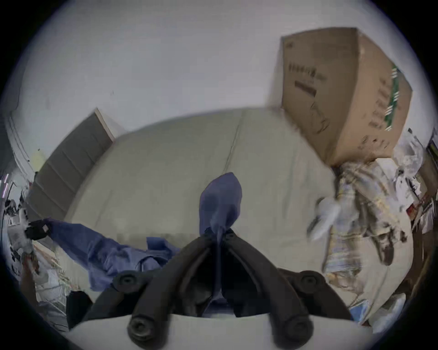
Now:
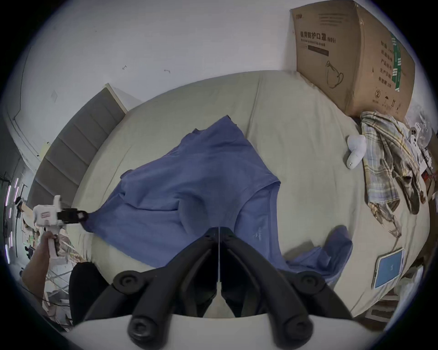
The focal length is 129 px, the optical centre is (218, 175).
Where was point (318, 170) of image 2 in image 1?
[274, 247]
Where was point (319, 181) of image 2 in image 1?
[272, 258]
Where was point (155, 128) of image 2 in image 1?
[134, 173]
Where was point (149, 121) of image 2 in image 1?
[131, 162]
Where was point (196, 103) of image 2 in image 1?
[174, 151]
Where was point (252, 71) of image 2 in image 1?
[236, 109]
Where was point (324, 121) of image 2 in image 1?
[297, 183]
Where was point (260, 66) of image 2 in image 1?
[245, 103]
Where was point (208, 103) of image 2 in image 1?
[184, 153]
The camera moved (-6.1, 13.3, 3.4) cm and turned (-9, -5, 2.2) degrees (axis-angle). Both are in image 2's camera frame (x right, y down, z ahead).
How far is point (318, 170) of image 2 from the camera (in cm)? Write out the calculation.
Same point in image 1: (274, 247)
Lens distortion: too large to triangulate
Depth ≈ 23.1 cm
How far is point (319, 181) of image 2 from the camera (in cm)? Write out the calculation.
Same point in image 1: (272, 258)
Lens distortion: too large to triangulate
Depth ≈ 21.9 cm
